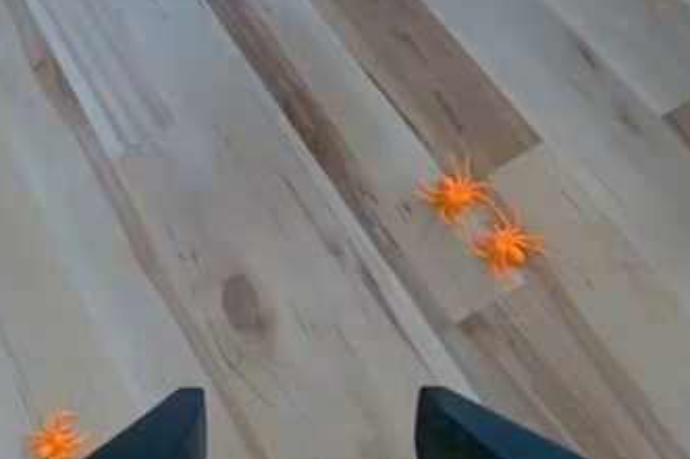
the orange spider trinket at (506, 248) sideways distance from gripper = 9.6 cm right
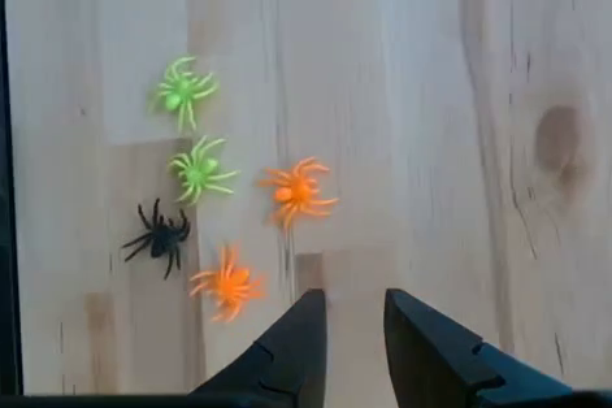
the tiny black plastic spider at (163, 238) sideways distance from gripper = 8.1 cm left
